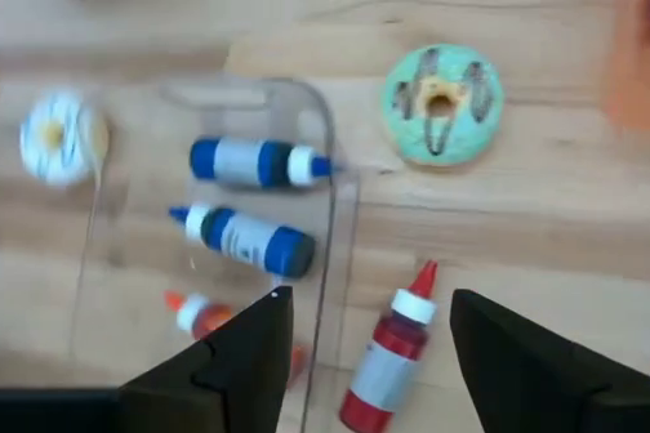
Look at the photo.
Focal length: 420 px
Is the gripper going to be short of the teal-iced donut even after moving 18 inches in the direction it points?
A: No
B: Yes
A
Work out how far the blue food-colour bottle seen at (270, 245) is from the camera's viewpoint.
A: 6.5 inches
B: 2.0 inches
C: 11.5 inches
D: 3.6 inches
C
Side of the red nozzle seen at (421, 288) with respect to the end effector: left or right?
A: left
B: right
B
Need the left-right offset of the blue-capped bottle seen at (237, 161) wrt the fingertips.
A: 3.3 inches to the left
B: 3.3 inches to the right
A
The gripper must shift which way to line up with the teal-iced donut, left or right?
A: left
B: right
B
